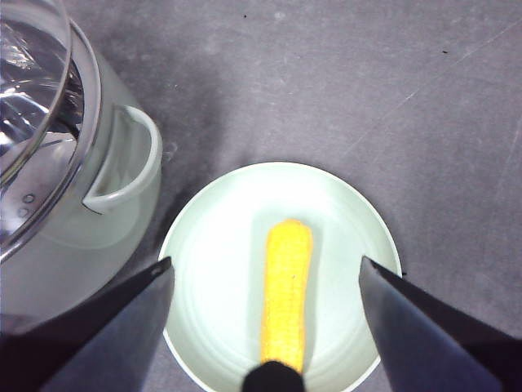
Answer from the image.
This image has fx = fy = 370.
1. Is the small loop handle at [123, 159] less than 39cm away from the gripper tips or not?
Yes
